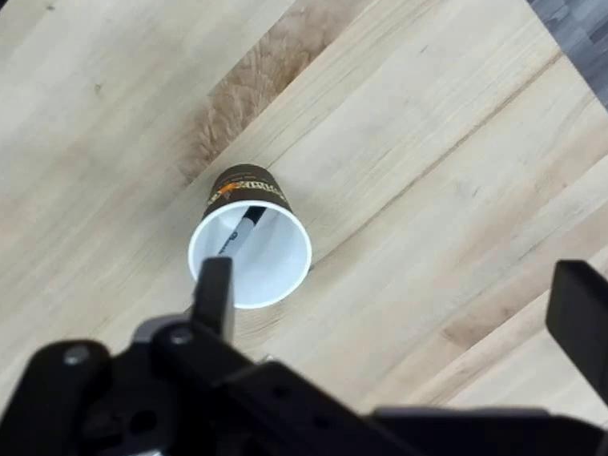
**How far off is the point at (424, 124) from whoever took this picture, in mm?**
approx. 510 millimetres

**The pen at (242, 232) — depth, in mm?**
approx. 456 millimetres

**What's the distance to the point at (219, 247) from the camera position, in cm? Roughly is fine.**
approx. 50 centimetres

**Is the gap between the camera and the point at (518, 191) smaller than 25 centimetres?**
no

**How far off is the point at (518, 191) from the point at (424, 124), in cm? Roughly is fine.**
approx. 12 centimetres

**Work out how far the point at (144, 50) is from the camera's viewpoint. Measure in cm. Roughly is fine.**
approx. 45 centimetres

